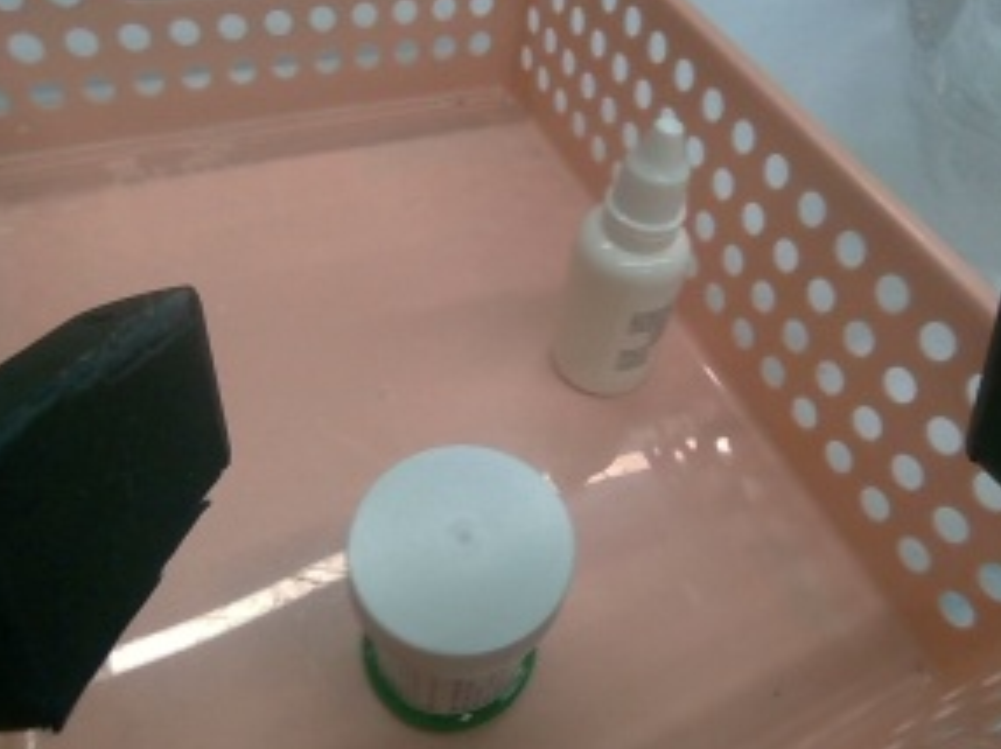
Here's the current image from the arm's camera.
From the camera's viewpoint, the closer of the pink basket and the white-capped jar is the white-capped jar.
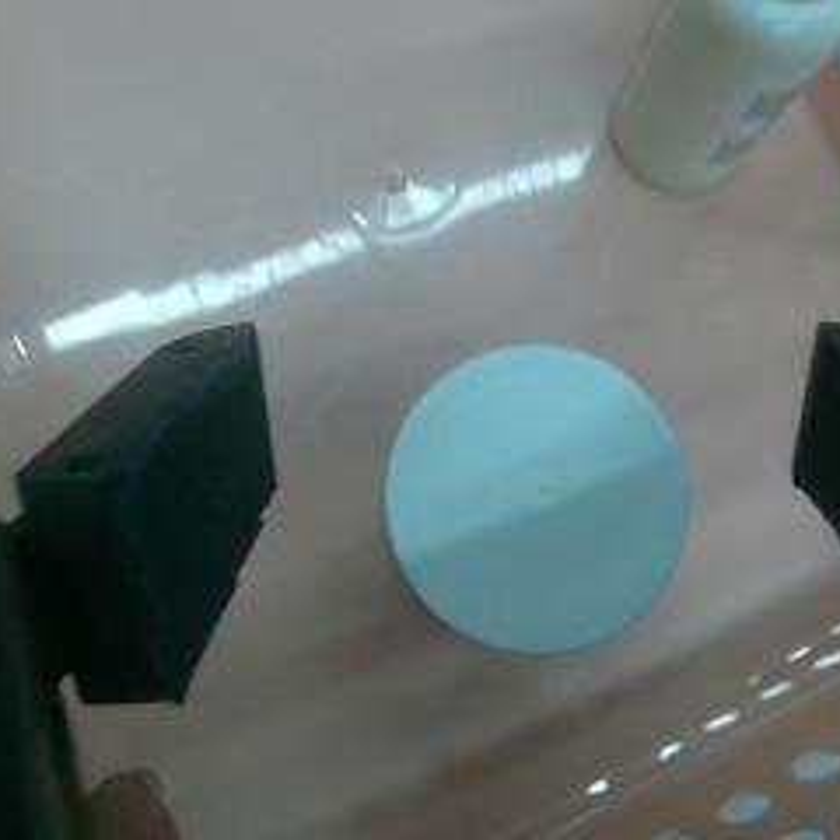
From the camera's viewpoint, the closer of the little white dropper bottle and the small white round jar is the small white round jar.
